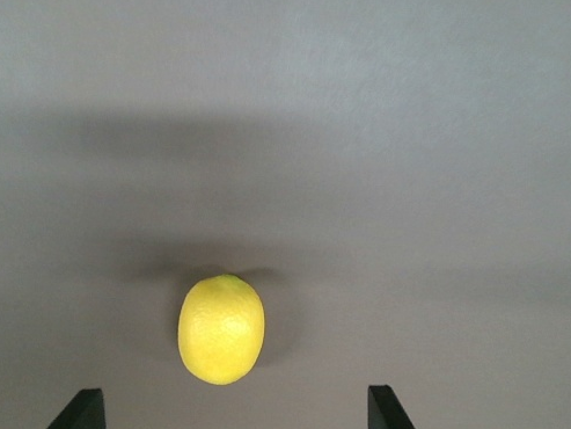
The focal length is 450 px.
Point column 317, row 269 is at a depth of 32.6 cm.
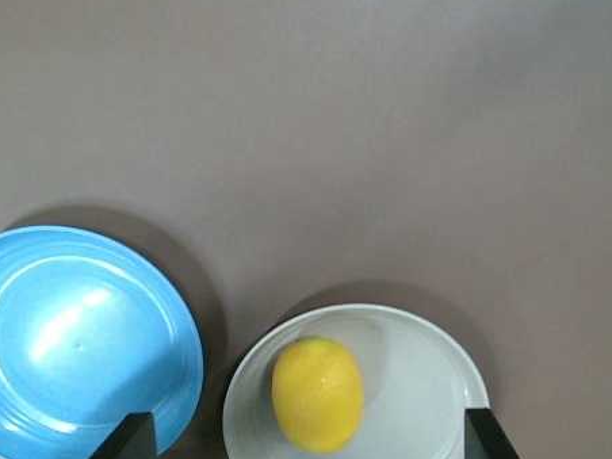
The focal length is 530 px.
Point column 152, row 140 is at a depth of 36.6 cm.
